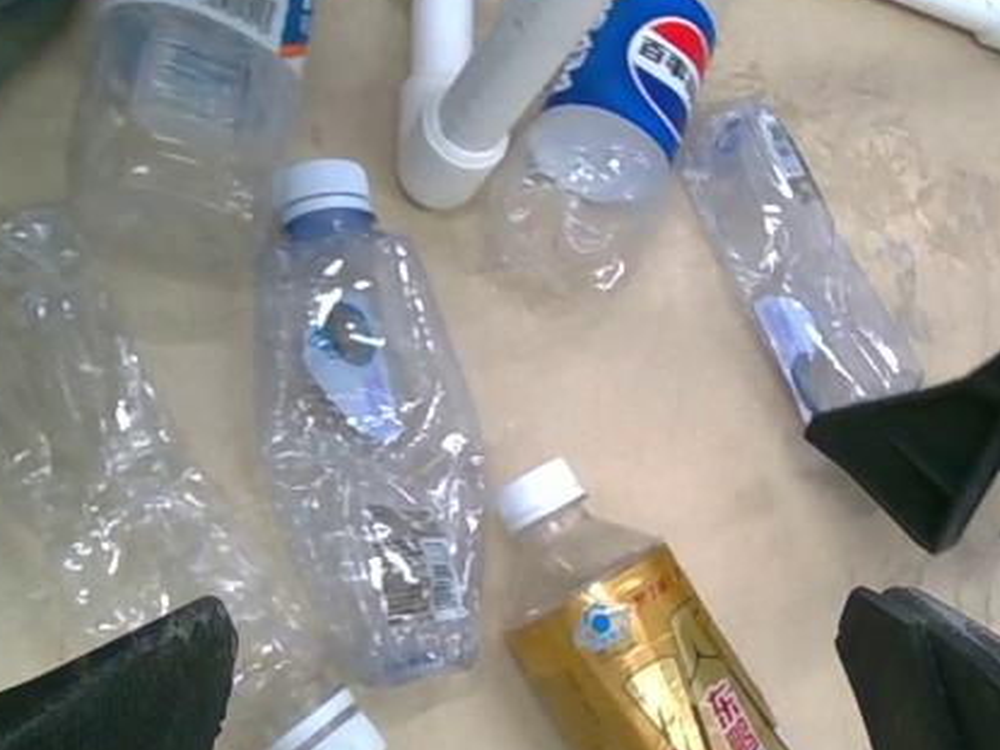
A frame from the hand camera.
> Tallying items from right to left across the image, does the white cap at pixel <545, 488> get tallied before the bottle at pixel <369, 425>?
yes
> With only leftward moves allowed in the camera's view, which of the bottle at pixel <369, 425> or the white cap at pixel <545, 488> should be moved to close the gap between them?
the white cap
